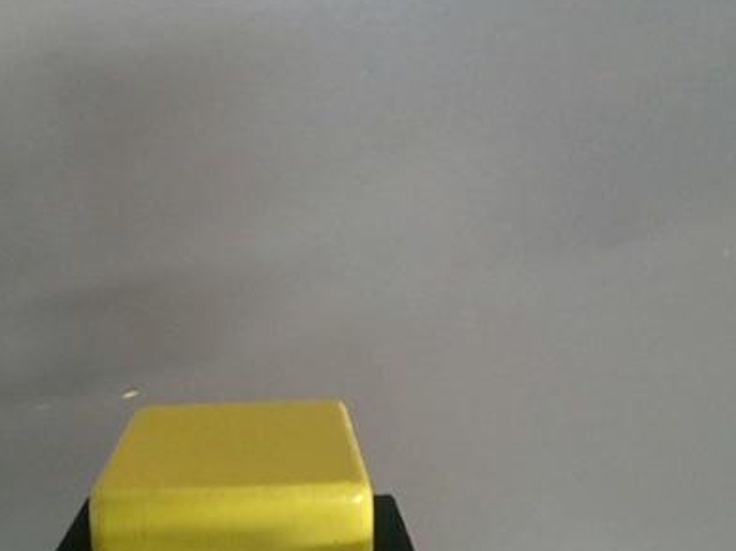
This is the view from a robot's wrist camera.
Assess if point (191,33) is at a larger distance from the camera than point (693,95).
no

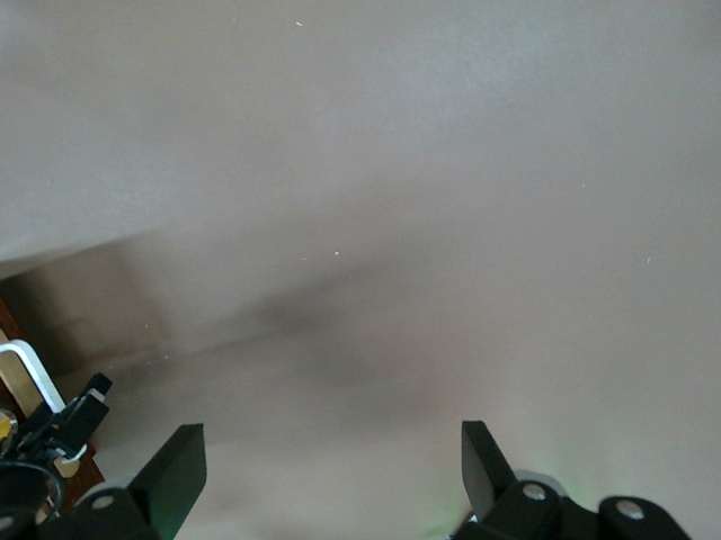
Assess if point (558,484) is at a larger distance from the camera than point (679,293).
yes

